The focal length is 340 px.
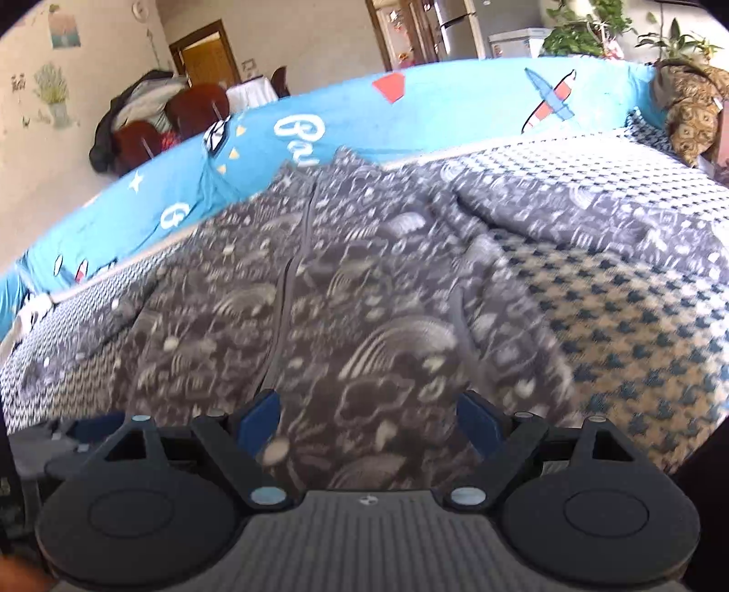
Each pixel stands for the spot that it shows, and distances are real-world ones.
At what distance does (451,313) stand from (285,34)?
14.777ft

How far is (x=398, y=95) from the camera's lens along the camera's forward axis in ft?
1.642

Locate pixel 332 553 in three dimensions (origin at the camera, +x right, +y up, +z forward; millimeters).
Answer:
(-5, -36, 43)

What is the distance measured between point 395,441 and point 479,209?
23.6cm

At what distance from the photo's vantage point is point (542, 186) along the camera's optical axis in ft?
1.170

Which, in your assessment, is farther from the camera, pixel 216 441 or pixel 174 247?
pixel 174 247

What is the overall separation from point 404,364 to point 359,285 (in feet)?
0.347

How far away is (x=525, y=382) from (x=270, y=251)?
1.078ft

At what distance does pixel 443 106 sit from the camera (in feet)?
1.658

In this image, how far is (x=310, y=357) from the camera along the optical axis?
0.235 m

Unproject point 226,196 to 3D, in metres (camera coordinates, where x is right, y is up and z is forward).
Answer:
(-0.258, 0.219, 0.559)

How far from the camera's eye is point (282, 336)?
10.58 inches

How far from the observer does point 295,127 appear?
52.0 cm

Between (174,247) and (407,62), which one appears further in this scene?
(407,62)

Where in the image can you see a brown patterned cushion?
(692, 109)

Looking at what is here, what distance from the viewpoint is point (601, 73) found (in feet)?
1.444

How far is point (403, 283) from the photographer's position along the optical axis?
0.886 feet

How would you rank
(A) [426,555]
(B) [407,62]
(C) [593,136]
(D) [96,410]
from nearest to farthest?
(A) [426,555]
(D) [96,410]
(C) [593,136]
(B) [407,62]
